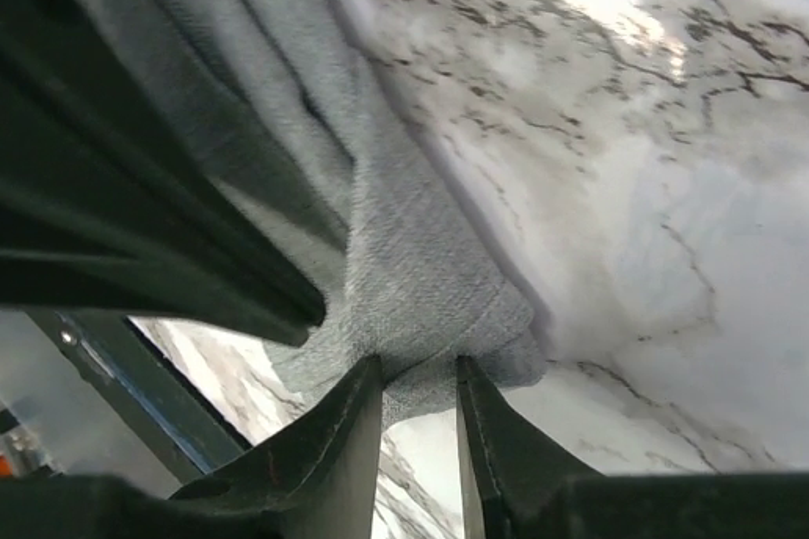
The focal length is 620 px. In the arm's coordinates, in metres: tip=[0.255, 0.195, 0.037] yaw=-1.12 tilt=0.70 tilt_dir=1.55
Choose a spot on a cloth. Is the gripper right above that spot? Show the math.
Cloth: pixel (207, 3)
Going straight down, the gripper lands at: (420, 369)
Error right in the image ≈ -0.060 m
Error up in the image ≈ 0.077 m
Image right, in the arm's axes = (cos(yaw), sin(yaw)) = (cos(-1.12), sin(-1.12)) = (0.436, -0.900)
Image up, in the arm's axes = (-sin(yaw), cos(yaw)) = (0.900, 0.436)
Move = error right × image right + error up × image up = -0.060 × (0.436, -0.900) + 0.077 × (0.900, 0.436) = (0.043, 0.088) m
New position = tip + move = (0.255, 0.195) + (0.043, 0.088) = (0.298, 0.283) m
Distance to move = √(0.043² + 0.088²) = 0.098 m
Lined up (within 0.02 m)? 0.098 ≥ 0.02, so no
